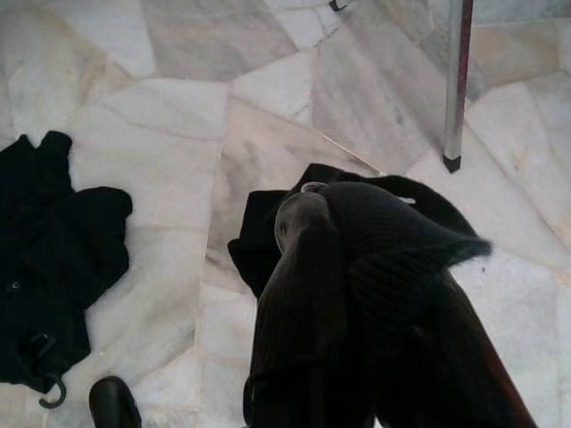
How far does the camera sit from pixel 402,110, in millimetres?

730 millimetres.

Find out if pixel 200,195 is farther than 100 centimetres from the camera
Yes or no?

No.

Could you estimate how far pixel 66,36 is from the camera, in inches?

31.8 inches.

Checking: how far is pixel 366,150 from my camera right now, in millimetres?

713 millimetres.

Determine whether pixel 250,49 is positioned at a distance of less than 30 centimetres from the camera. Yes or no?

No.

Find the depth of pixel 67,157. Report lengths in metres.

0.727 metres.

